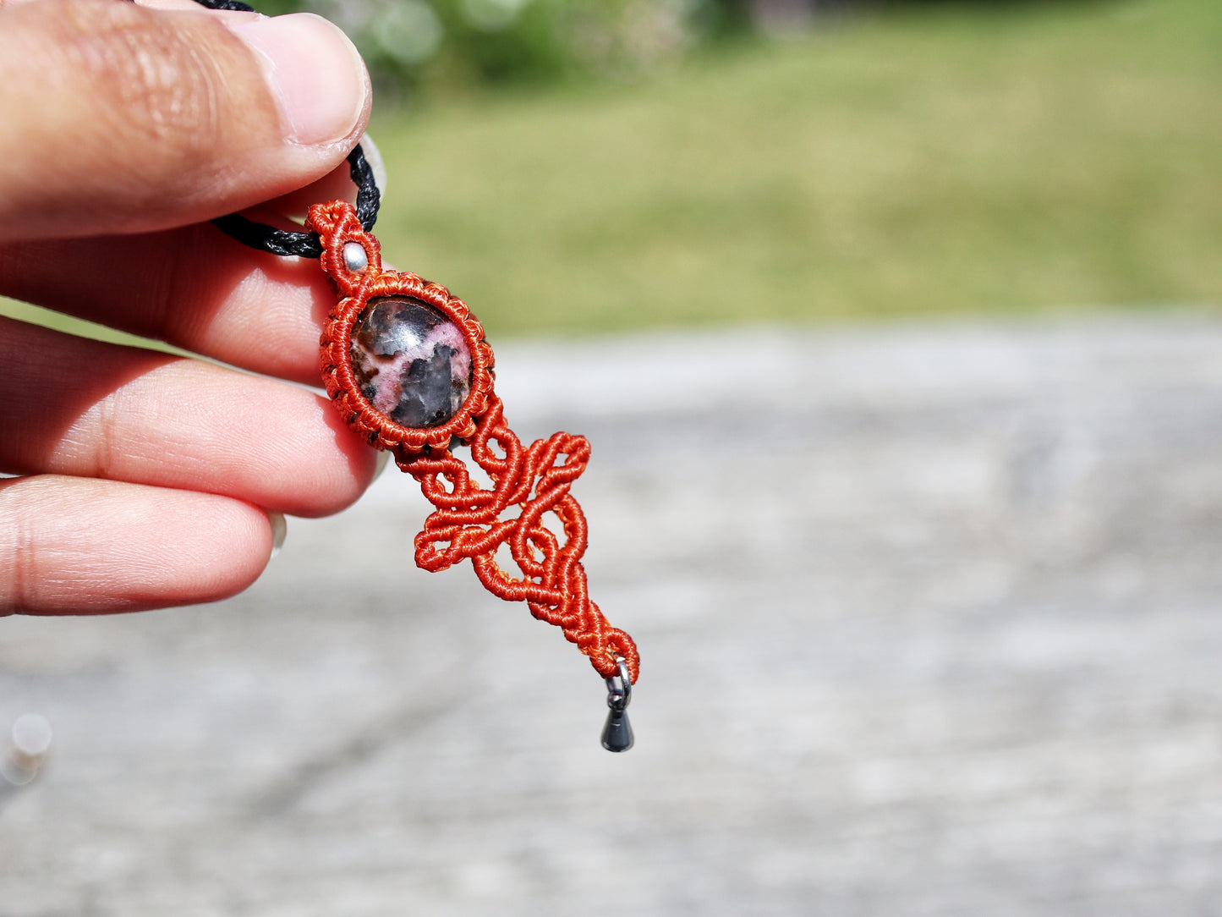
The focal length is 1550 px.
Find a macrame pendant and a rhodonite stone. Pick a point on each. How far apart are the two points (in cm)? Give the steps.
Macrame pendant: pixel (444, 411), depth ~ 17.5 cm
Rhodonite stone: pixel (409, 361), depth ~ 17.3 cm
Offset in the image plane ~ 0.7 cm
Depth offset = 17.5 - 17.3 = 0.2 cm
Straight-line distance = sqrt(offset in the image plane**2 + depth offset**2) = sqrt(0.7**2 + 0.2**2) = 0.7 cm
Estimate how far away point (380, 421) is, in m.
0.174
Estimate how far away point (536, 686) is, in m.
0.230
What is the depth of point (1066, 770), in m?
0.222
